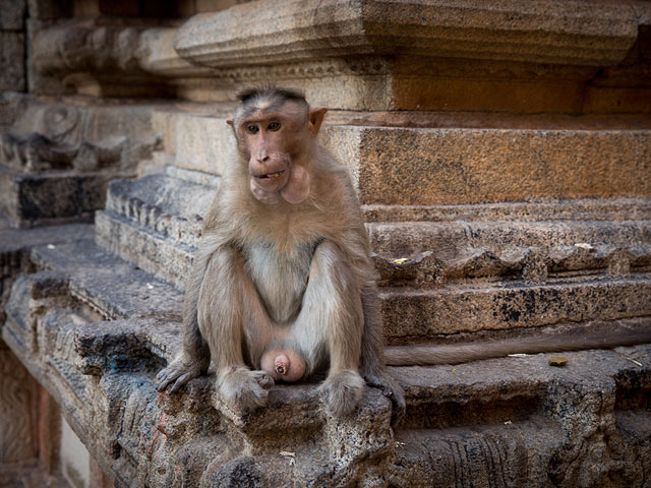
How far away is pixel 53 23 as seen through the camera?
684cm

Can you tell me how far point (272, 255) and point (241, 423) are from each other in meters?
0.65

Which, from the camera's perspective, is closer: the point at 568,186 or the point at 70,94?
the point at 568,186

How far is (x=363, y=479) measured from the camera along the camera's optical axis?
2.75 m

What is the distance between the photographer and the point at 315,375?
9.89 feet

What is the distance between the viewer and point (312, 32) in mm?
3725

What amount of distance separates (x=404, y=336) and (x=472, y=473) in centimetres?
70

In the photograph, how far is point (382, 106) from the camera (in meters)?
3.84

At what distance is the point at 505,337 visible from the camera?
3.68 meters

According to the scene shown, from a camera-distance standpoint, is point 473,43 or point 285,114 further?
point 473,43

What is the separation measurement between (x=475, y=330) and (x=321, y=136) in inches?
46.5

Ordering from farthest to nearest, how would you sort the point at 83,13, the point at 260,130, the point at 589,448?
the point at 83,13
the point at 589,448
the point at 260,130

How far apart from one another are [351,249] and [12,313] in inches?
126

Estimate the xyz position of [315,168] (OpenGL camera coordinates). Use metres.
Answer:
(-0.04, 0.28, -2.96)

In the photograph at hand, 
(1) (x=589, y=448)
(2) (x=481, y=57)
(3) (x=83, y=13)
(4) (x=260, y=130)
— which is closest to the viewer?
(4) (x=260, y=130)

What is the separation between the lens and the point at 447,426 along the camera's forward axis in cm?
321

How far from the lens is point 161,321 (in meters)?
3.73

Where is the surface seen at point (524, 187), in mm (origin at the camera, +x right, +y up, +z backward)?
(1025, 291, -4055)

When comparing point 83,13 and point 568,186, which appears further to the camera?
point 83,13

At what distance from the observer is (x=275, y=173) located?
2.72 metres

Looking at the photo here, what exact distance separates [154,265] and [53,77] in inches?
125

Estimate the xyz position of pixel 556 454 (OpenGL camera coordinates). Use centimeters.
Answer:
(94, -85, -318)

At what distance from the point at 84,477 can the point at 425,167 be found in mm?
3064
